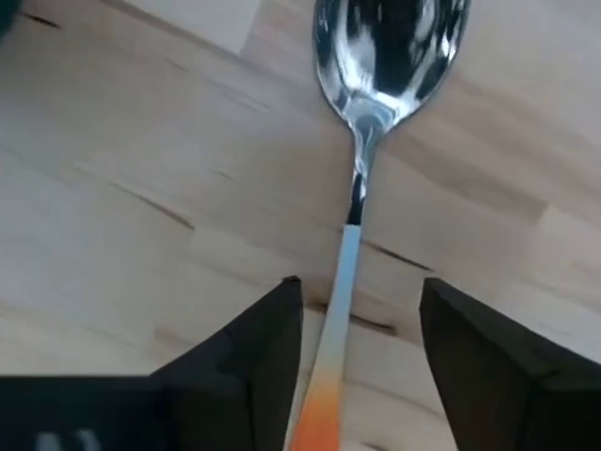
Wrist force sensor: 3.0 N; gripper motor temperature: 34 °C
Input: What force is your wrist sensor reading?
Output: My wrist force sensor is reading 3.0 N.
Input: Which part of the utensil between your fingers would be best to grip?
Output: The colored handle
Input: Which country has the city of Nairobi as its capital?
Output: Nairobi is the capital of Kenya.
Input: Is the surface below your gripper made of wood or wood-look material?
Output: Yes, the surface has a visible wood grain.
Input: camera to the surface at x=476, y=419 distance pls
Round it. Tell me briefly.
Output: Depth: 7 cm.
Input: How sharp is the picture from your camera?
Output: Slightly soft and blurry
